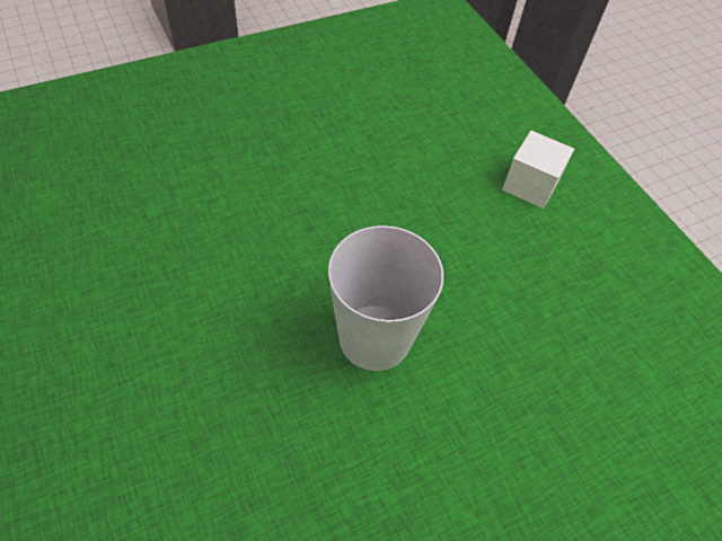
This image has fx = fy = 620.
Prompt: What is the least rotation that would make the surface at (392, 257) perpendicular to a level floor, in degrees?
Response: 6 degrees

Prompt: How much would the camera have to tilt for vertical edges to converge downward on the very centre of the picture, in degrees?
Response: 34 degrees

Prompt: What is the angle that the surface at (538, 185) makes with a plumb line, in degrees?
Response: 0 degrees

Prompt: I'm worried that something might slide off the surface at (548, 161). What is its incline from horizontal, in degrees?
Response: 0 degrees

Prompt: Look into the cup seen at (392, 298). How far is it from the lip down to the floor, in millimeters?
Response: 108 millimeters

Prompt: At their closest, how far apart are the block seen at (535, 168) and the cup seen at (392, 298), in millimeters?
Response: 201 millimeters

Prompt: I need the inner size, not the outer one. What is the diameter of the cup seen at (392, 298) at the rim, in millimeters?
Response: 89 millimeters

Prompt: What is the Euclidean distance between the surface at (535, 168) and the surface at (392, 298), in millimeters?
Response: 215 millimeters

